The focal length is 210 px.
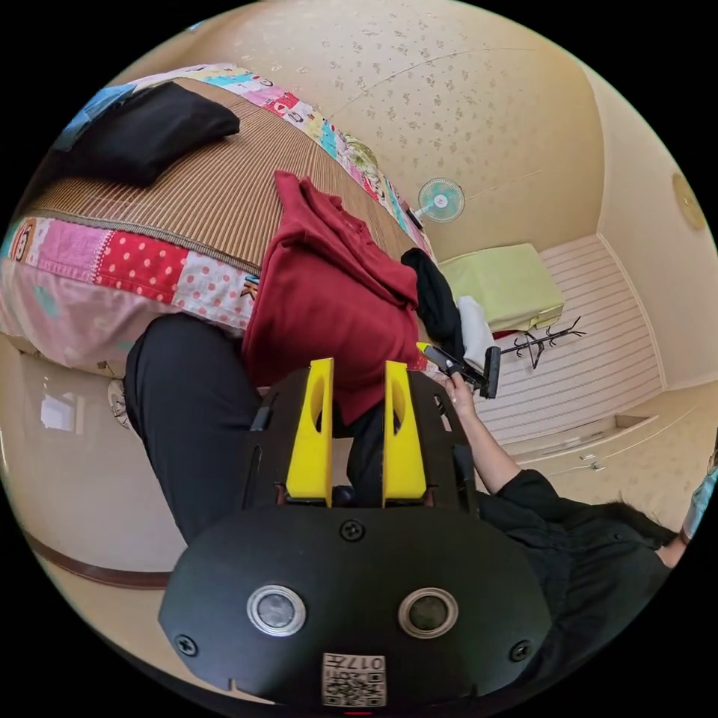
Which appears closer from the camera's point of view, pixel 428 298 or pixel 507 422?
pixel 428 298

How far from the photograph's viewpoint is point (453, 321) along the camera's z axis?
814 millimetres

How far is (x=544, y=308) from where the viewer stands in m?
1.696

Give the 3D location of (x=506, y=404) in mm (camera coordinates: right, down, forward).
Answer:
(1730, 460, 2159)

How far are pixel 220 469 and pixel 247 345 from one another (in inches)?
6.88

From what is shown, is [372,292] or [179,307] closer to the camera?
[179,307]

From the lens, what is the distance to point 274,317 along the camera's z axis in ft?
0.905

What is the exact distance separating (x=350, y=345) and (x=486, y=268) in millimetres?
2446

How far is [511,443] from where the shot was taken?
2.042 metres

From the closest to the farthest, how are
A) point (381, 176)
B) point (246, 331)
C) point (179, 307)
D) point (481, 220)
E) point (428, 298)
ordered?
point (179, 307), point (246, 331), point (428, 298), point (381, 176), point (481, 220)

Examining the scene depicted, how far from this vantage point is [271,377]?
352 mm

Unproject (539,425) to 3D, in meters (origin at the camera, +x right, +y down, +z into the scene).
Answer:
(2.060, 0.688, 1.879)

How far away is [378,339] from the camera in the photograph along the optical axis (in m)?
0.451

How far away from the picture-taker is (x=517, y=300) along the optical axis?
1.851m

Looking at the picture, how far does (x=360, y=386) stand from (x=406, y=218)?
1.400 metres

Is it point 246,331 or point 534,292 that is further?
point 534,292

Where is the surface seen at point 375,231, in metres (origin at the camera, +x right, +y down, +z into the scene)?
(0.049, -0.506, 0.700)

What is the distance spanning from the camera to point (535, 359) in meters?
1.952

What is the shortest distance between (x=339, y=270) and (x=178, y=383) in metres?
0.331

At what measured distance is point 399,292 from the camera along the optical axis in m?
0.535

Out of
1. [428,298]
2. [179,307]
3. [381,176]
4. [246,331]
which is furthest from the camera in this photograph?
[381,176]

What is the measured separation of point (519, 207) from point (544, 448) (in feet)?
8.504

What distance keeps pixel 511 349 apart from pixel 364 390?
2.252 metres
